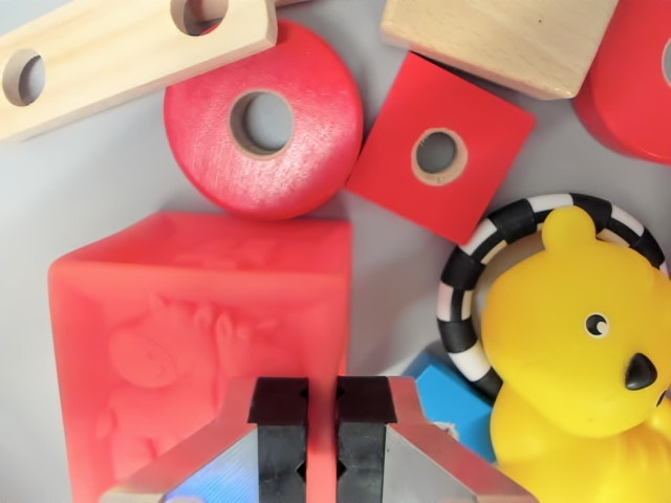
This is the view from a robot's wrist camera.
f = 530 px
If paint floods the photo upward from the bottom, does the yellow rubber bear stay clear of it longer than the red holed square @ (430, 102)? no
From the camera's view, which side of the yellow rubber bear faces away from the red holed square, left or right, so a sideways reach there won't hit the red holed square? right
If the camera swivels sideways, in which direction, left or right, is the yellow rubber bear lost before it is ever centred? left
